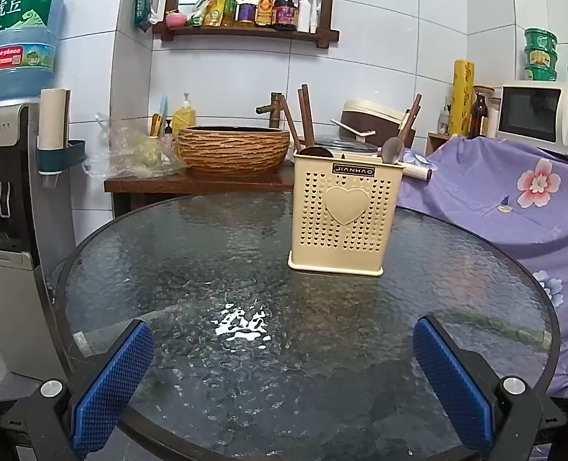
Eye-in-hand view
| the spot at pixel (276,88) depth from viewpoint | 128.2 centimetres |
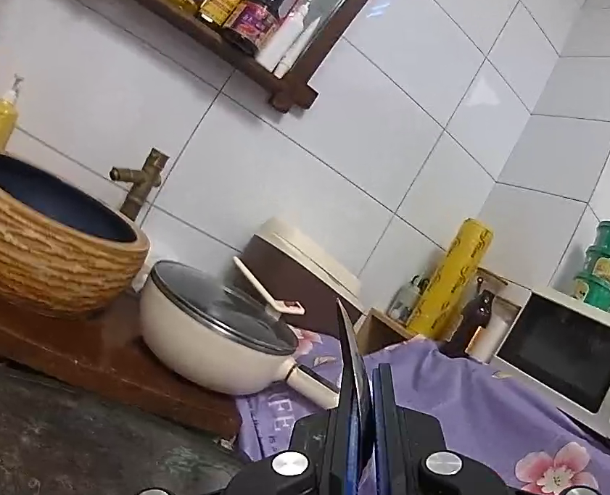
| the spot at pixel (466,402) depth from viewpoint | 88.8 centimetres |
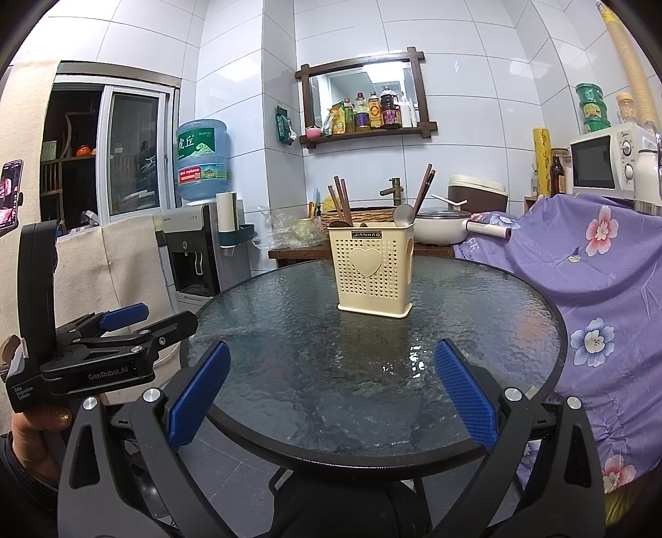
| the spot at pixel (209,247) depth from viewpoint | 100.2 centimetres |
